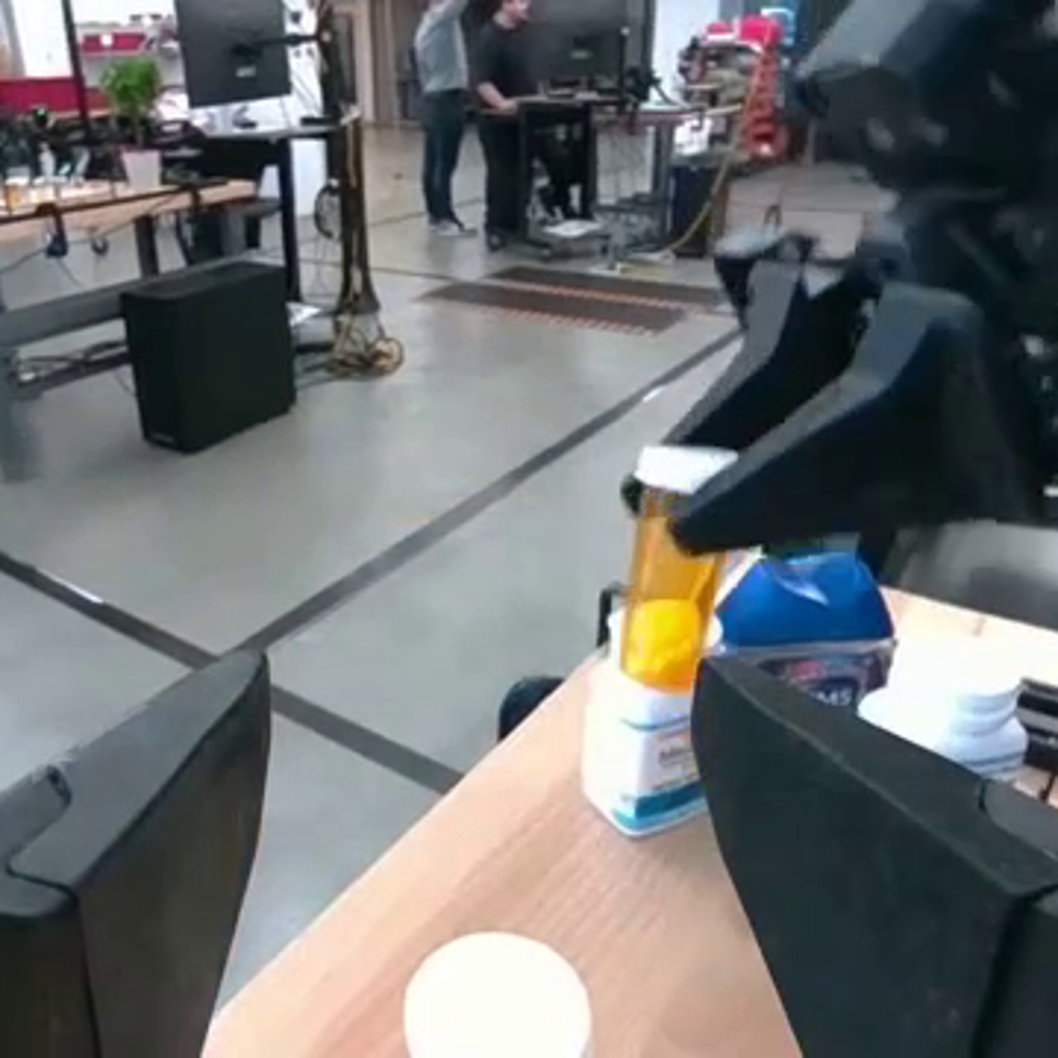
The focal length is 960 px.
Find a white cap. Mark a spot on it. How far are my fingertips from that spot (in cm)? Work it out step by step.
Where the fingertips would meet: at (503, 703), depth ≈ 11.0 cm
White cap: at (498, 1003), depth ≈ 23.4 cm
Ahead = object depth - fingertip depth = 23.4 - 11.0 = 12.4 cm
Right of the fingertips ≈ 1.0 cm
Down from the fingertips ≈ 9.6 cm
Distance = √(ahead² + right² + down²) = √(12.4² + 1.0² + 9.6²) = 15.7 cm
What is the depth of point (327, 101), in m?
4.403
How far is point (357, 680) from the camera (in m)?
2.159
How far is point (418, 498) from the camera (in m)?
3.011
